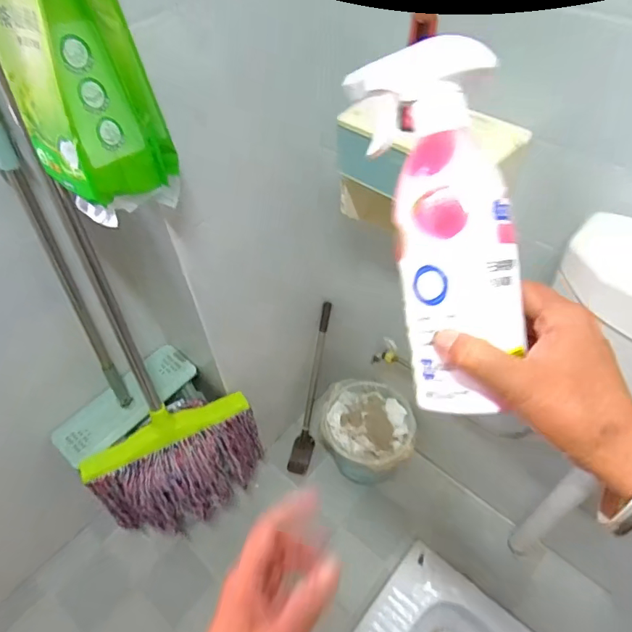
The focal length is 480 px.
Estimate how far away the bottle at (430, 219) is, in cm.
29.5
